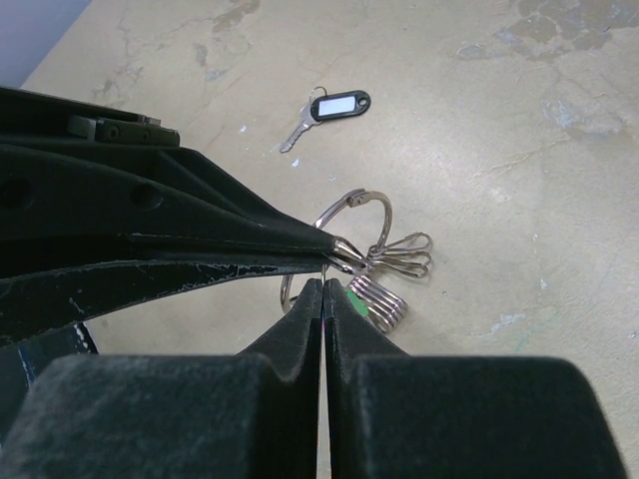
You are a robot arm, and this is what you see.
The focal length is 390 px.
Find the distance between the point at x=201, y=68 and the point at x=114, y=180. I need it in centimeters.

33.9 cm

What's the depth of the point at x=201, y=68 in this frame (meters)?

0.397 m

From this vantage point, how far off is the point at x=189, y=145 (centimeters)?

36.7 cm

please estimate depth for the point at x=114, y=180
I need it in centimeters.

10.7 cm

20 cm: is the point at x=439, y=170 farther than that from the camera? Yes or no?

Yes

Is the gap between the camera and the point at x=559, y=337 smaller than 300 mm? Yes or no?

Yes

